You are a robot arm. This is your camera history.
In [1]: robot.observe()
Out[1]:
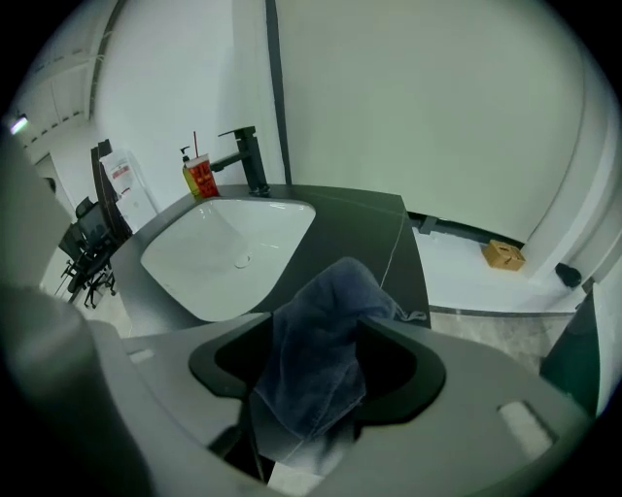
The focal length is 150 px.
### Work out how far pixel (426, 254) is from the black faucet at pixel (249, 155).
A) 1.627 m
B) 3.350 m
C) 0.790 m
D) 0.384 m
C

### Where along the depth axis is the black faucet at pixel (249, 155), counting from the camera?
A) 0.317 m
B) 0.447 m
A

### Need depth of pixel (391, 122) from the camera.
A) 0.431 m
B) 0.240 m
A

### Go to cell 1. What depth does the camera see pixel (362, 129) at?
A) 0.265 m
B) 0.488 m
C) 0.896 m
B

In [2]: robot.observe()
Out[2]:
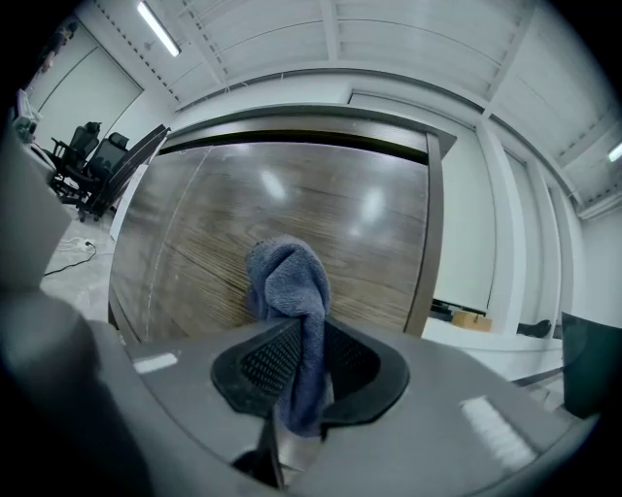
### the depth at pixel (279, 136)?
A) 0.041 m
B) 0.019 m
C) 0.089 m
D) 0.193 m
D

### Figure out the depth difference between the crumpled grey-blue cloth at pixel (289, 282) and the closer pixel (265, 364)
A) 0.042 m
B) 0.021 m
A

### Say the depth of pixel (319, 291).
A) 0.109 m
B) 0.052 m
A

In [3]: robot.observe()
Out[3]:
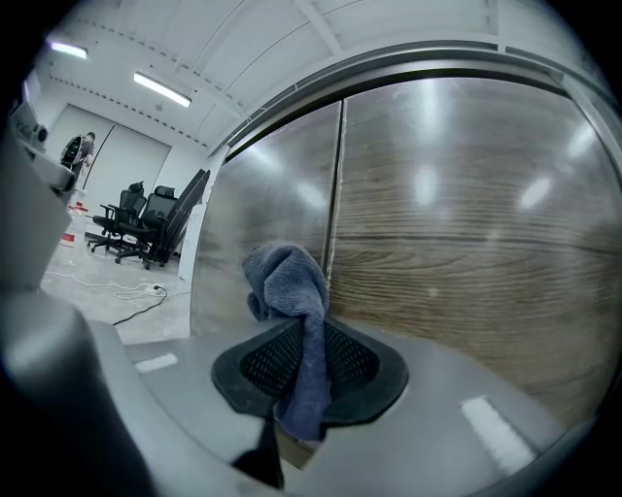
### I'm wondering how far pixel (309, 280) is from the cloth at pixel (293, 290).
0.015 m

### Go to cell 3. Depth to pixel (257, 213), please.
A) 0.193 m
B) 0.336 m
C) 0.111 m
A

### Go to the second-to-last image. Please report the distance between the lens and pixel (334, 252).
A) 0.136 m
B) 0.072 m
A

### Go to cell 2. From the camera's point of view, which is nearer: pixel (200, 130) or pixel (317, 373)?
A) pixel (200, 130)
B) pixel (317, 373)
B

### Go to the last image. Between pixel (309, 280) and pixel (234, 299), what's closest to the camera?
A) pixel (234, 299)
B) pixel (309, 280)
B

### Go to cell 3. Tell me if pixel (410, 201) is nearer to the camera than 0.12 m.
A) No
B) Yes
B

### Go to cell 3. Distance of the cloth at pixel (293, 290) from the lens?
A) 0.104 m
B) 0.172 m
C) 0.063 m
A

